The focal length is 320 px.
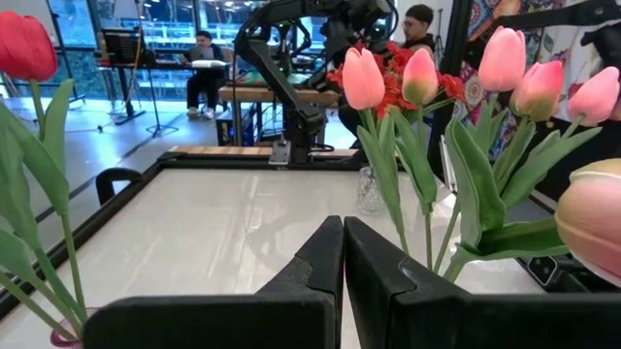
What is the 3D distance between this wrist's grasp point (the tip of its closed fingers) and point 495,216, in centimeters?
7.9

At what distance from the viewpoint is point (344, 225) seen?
9.7cm

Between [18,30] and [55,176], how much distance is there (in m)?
0.10

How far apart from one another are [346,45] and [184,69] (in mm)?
3634

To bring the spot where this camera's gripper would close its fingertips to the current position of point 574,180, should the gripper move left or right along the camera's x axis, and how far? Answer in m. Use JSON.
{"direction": "right", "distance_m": 0.065}

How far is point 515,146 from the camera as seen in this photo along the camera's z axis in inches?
10.48

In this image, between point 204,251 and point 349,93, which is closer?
point 349,93

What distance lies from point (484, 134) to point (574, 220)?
0.648 ft

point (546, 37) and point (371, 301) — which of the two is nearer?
point (371, 301)

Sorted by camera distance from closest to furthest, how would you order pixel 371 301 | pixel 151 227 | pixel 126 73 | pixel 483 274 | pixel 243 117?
pixel 371 301, pixel 483 274, pixel 151 227, pixel 243 117, pixel 126 73

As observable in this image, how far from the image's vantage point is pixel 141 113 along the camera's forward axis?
4.15 m

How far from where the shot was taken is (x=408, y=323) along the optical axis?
0.168 feet

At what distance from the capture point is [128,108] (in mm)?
4000

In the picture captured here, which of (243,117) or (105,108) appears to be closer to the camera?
(243,117)

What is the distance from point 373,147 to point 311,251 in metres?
0.18

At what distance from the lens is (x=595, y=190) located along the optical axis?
0.08m

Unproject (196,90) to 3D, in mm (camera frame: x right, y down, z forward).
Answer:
(-1436, -1065, 3835)

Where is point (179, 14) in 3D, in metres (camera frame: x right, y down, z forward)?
(-1.599, -1.956, 3.725)

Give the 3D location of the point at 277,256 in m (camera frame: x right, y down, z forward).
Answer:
(-0.058, 0.127, 0.507)

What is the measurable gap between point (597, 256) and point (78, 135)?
4412mm

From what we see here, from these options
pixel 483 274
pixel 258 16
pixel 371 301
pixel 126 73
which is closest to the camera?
pixel 371 301

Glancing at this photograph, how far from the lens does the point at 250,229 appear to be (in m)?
0.57

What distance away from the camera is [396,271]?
67mm

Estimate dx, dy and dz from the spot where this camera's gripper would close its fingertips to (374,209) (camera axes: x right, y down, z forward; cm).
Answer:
(11.3, 4.7, 53.3)

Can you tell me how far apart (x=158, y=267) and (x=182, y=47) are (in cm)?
396.4

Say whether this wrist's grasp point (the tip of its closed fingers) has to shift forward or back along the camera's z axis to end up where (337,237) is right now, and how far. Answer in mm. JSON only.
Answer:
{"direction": "back", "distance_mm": 22}

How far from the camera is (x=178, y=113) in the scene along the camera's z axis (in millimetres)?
4176
